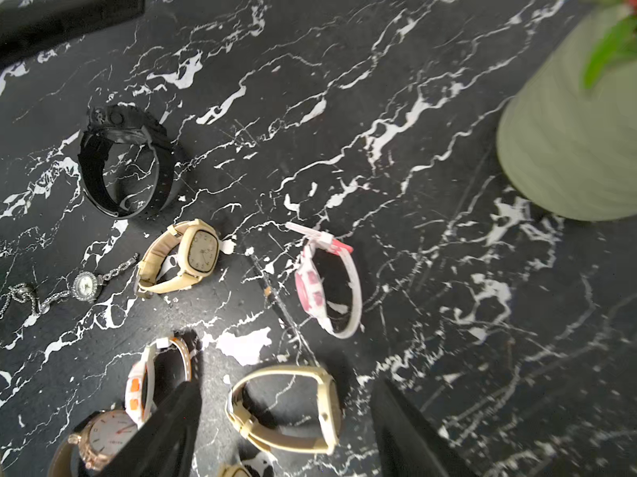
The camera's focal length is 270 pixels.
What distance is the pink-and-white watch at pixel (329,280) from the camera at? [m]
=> 0.204 m
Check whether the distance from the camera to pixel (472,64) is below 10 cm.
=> no
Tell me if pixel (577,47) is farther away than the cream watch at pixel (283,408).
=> no
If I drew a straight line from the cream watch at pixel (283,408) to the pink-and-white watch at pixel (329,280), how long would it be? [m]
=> 0.091 m
